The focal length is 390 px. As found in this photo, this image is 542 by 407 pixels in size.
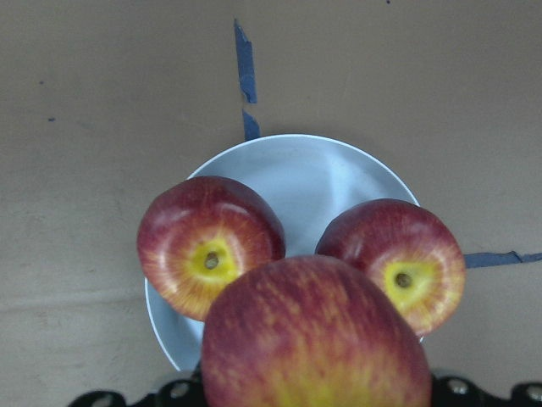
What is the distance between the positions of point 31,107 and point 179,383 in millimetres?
226

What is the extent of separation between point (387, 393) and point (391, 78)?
0.211m

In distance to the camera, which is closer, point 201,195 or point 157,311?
point 201,195

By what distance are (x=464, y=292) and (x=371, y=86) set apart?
15.4cm

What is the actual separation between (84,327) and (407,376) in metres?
0.237

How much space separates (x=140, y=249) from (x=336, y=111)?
0.493 ft

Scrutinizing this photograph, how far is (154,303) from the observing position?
0.248 m

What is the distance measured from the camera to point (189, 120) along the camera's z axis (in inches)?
10.18

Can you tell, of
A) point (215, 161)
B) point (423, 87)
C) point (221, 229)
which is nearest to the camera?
point (221, 229)

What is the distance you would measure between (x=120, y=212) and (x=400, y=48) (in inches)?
8.41

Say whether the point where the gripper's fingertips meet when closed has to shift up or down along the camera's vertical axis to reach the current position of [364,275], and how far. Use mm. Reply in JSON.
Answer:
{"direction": "up", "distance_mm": 34}

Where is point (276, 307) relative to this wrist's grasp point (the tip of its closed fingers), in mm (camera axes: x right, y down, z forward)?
(-11, -28, -49)

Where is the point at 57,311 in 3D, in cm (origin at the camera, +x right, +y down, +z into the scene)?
(-14.7, 7.4, 26.8)

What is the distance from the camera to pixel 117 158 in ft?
0.853

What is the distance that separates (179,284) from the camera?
0.633 ft

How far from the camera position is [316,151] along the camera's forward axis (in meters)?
0.248

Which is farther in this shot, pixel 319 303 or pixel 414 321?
pixel 414 321

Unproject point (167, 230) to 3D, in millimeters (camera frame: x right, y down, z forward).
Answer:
(-51, 13, 191)

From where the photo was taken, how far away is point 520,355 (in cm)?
27.6

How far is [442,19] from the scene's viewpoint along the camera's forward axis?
25.5 centimetres

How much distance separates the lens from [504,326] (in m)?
0.274

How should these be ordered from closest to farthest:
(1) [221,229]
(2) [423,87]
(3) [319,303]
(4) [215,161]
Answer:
(3) [319,303]
(1) [221,229]
(4) [215,161]
(2) [423,87]

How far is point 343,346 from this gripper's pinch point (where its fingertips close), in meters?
0.060

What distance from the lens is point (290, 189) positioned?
0.848 feet

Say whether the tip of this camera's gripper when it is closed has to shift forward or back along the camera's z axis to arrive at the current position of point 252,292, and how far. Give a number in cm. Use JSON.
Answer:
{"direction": "back", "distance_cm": 4.2}

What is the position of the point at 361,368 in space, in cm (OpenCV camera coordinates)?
(2.3, 4.2, 10.1)

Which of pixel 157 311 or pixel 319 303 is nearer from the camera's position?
pixel 319 303
